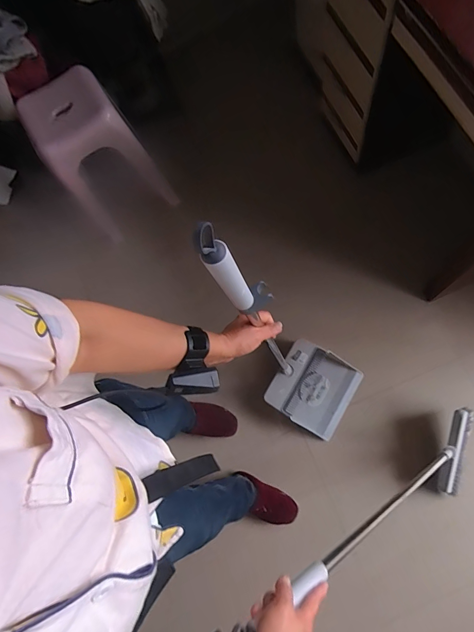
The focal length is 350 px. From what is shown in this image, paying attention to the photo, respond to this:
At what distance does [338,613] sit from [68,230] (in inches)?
69.48

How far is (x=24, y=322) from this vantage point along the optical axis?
30.2cm

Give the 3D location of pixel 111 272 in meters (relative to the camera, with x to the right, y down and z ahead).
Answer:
(-0.584, -0.207, 1.711)

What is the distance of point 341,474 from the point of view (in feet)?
3.63

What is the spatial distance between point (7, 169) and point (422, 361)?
5.803ft

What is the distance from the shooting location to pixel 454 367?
41.85 inches

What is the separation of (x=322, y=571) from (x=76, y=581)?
1.261 ft

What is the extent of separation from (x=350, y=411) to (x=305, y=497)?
12.37 inches

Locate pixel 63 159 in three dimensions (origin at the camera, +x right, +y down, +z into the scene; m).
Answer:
(-0.536, -0.494, 1.142)

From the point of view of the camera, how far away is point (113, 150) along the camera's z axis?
1.19m

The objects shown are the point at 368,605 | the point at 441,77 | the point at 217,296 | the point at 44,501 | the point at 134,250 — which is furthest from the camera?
the point at 217,296

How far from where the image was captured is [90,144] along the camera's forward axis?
1140 mm

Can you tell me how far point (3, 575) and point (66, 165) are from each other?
1.22 meters

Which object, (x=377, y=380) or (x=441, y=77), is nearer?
(x=441, y=77)

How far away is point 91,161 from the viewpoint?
1.26 m

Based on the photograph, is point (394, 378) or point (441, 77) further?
point (394, 378)

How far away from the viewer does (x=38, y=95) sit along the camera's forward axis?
110.4cm

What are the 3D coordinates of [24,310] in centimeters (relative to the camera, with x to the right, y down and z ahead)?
(-17.8, -0.4, 31.2)

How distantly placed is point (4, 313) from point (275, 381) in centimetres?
92.2

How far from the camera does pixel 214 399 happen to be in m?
1.31

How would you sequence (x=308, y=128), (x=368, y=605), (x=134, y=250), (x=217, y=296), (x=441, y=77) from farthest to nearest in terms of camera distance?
(x=217, y=296), (x=134, y=250), (x=308, y=128), (x=368, y=605), (x=441, y=77)

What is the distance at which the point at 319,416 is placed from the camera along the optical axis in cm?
114.1
